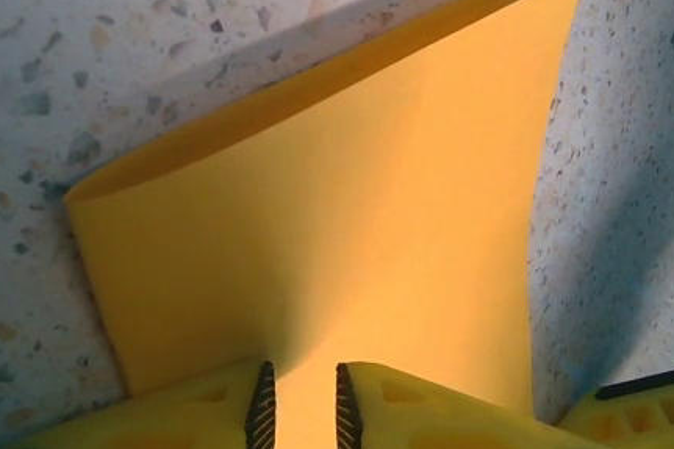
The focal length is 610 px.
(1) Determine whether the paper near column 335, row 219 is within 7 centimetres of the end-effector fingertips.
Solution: yes
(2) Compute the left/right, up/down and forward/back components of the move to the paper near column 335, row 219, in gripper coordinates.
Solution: 0.5 centimetres to the right / 2.3 centimetres up / 1.2 centimetres forward
